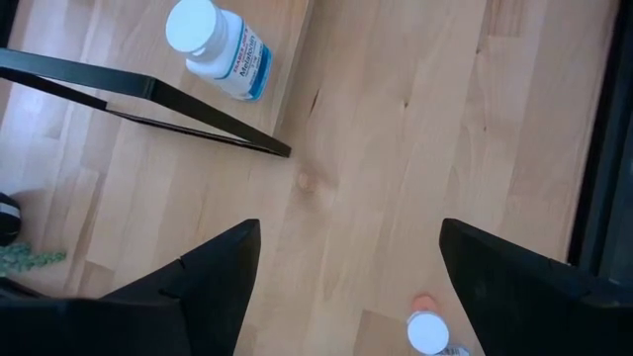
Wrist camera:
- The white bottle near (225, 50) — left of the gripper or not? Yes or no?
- Yes
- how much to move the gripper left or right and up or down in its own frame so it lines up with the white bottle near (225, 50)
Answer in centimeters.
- Left by 7.7 cm, up by 6.5 cm
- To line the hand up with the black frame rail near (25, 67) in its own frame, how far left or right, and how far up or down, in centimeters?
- Left by 17.1 cm, up by 5.5 cm
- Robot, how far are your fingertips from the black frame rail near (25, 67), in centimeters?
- 19.9 cm
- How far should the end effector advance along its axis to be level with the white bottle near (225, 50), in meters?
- 0.145 m
